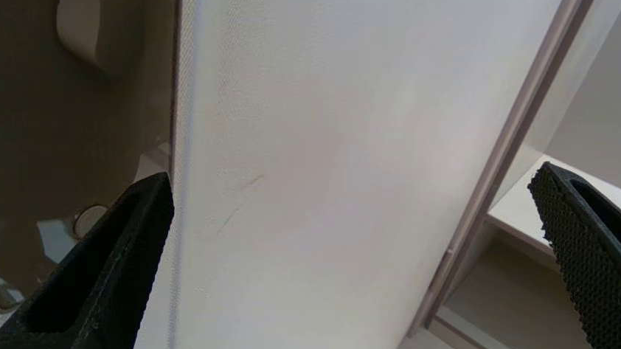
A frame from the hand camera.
From the viewpoint of this shot, is the spot at pixel (x=302, y=15) under 58 cm away? True or false?
Answer: true
From the viewpoint of this shot, is the spot at pixel (x=538, y=315) under 60 cm away? True or false?
Answer: false
From the viewpoint of this shot, is the spot at pixel (x=429, y=274) under 70 cm away? True or false?
Answer: false
From the viewpoint of this shot, is the spot at pixel (x=201, y=54) under 8 cm away? True or false?
Answer: false
From the viewpoint of this shot, is the spot at pixel (x=420, y=301) under 60 cm away? True or false?
Answer: false
